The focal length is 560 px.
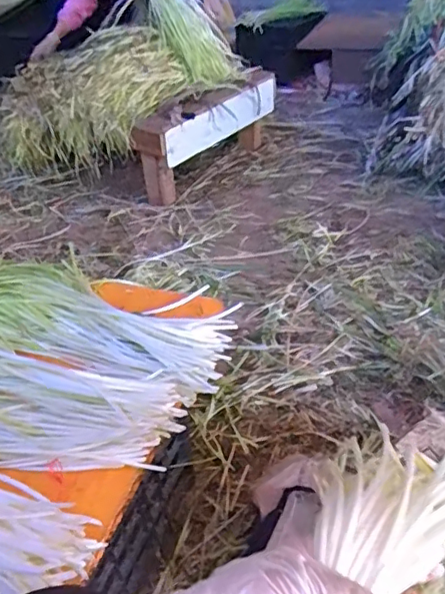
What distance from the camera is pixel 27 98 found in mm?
1677

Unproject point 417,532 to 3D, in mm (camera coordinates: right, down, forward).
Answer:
(124, 150, 348)

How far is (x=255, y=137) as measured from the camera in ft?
6.78

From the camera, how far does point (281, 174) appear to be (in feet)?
6.30

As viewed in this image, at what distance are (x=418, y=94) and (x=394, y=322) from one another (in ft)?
2.93

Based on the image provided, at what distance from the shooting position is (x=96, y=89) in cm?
168.8

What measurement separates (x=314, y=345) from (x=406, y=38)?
1360 mm

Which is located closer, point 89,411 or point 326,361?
point 89,411

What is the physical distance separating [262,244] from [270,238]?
1.44 inches

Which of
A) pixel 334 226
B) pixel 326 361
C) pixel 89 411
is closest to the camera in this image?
pixel 89 411

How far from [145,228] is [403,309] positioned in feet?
2.51

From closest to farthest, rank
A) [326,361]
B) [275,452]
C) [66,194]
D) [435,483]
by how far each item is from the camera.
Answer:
[435,483] → [275,452] → [326,361] → [66,194]

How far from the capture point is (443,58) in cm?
179.2

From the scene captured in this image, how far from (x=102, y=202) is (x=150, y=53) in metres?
0.47

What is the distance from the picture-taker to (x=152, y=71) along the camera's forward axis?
174.1 centimetres

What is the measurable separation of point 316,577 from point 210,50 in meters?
1.92

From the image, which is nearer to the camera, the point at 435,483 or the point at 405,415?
the point at 435,483

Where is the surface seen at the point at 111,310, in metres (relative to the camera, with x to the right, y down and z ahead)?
(-0.156, 0.019, 0.788)

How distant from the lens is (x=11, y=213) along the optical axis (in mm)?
1760

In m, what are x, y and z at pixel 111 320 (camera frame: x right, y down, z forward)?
(-0.155, 0.033, 0.780)

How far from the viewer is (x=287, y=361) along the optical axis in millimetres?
1149

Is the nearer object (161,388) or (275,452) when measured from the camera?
(161,388)

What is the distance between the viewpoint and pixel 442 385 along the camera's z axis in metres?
1.05
